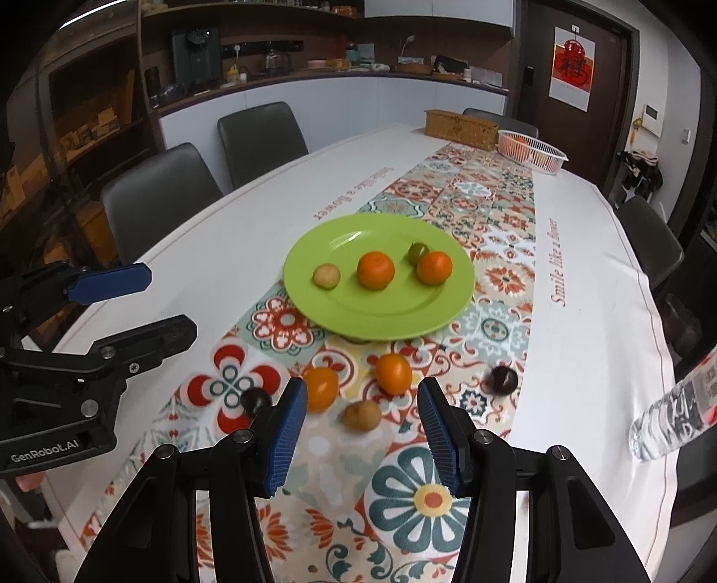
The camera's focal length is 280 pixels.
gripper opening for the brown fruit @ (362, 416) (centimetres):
2.9
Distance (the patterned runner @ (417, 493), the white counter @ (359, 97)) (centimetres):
195.3
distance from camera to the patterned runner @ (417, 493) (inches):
6.7
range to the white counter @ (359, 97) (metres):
1.408
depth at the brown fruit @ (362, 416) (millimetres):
193
